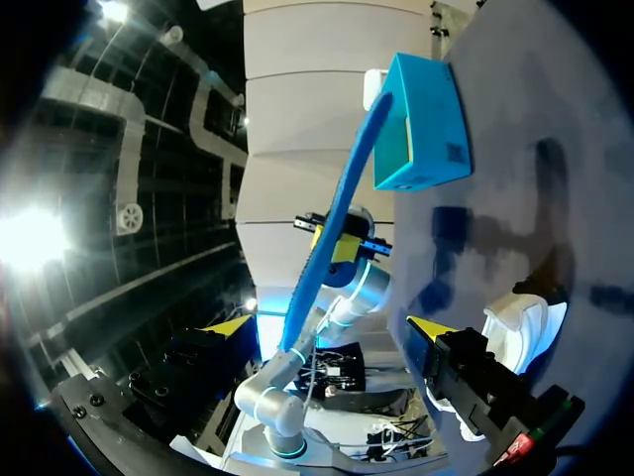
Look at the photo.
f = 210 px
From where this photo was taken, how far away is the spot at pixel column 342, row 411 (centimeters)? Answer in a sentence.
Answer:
The spot at pixel column 342, row 411 appears at a camera distance of 242.4 centimeters.
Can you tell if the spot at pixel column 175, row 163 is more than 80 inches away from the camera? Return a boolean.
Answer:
True
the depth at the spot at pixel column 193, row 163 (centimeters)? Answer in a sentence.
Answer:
Looking through the camera, the spot at pixel column 193, row 163 is about 359.7 centimeters away.
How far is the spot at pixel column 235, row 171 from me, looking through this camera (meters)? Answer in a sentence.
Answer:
The spot at pixel column 235, row 171 appears at a camera distance of 4.993 meters.
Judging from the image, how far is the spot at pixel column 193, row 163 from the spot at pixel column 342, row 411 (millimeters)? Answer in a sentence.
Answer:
A string stretched from the spot at pixel column 193, row 163 to the spot at pixel column 342, row 411 would measure 5475 millimeters.
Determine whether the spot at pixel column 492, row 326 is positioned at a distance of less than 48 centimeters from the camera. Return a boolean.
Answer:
True
